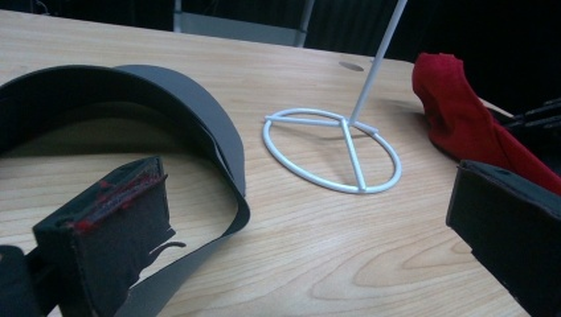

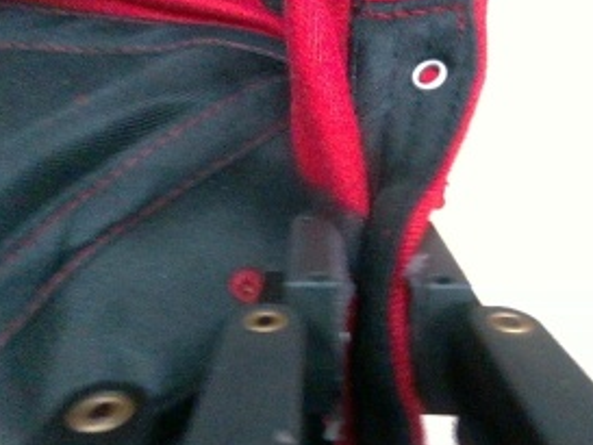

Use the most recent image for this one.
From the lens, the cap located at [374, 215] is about 0.10 meters away.
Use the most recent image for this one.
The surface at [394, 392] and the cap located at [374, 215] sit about 0.03 meters from each other.
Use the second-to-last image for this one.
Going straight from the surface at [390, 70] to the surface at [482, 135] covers 0.35 meters.
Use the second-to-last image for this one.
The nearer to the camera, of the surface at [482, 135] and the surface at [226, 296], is the surface at [226, 296].
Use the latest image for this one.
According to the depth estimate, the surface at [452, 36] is 0.10 meters from the camera.
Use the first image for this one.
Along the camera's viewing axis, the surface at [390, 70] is 0.60 meters out.
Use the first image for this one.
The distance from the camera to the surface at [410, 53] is 1.49 meters.
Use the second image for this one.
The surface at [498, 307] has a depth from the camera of 0.07 meters.
